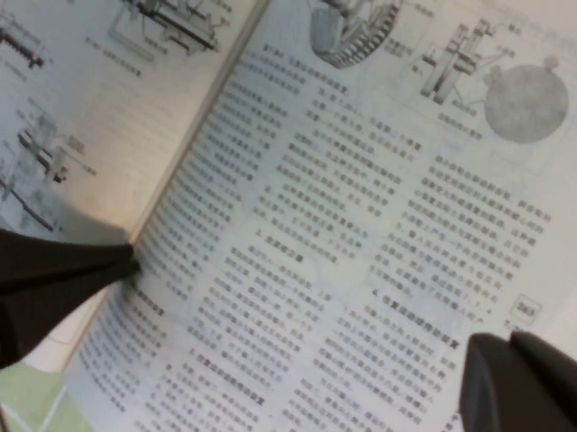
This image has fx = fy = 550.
- If you stretched a string from the surface at (x=525, y=391) straight to the surface at (x=536, y=404), how long would it be, in centimetres?
- roughly 0.4 cm
- Depth ordering question: the surface at (x=525, y=391) in front of the surface at (x=65, y=337) relative to the camera?
- yes
- Depth of the surface at (x=500, y=365) from the viewer, in centimetres?
- roughly 10.0 cm
